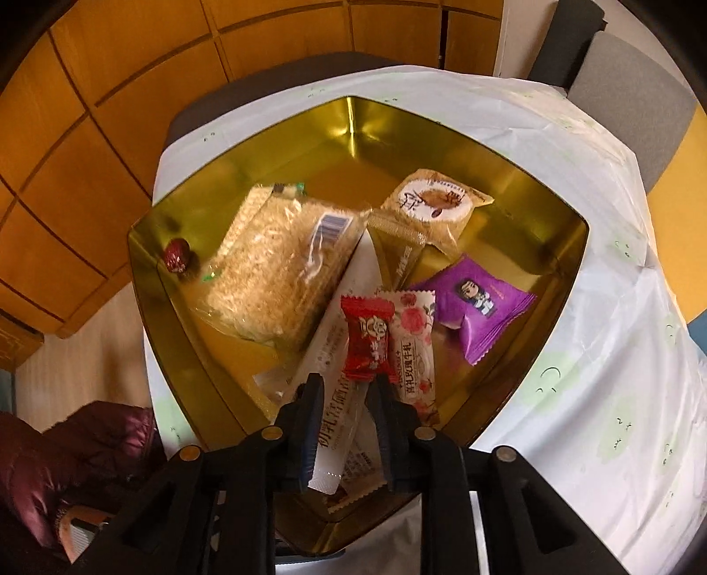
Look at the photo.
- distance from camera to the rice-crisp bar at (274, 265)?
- 6.2 inches.
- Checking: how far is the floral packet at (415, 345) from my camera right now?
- 5.5 inches.
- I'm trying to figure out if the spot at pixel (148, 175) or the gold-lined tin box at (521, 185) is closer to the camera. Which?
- The gold-lined tin box at (521, 185).
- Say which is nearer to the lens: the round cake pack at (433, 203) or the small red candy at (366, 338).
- The small red candy.
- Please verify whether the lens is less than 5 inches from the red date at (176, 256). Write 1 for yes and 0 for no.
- 0
